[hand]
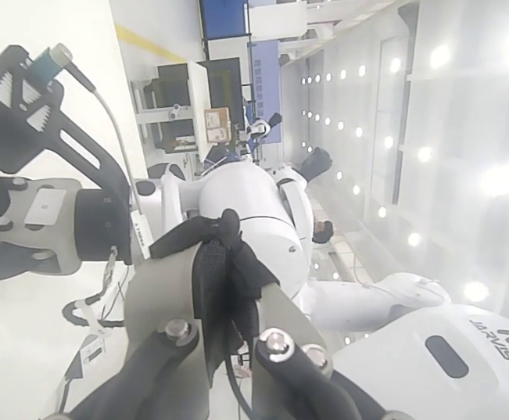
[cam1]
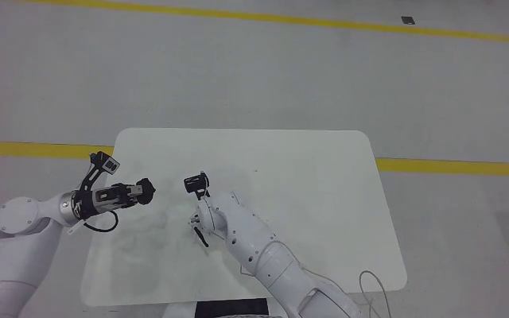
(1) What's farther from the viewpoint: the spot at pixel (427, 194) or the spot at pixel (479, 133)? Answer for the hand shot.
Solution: I think the spot at pixel (427, 194).
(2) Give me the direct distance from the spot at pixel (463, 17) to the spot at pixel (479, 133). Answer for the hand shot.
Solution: Close to 1.55 m.
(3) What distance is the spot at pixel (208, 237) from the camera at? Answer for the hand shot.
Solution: Depth: 0.12 m.
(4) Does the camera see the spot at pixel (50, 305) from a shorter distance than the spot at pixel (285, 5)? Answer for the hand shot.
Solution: yes
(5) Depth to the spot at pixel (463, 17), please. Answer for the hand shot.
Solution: It's about 5.15 m away.
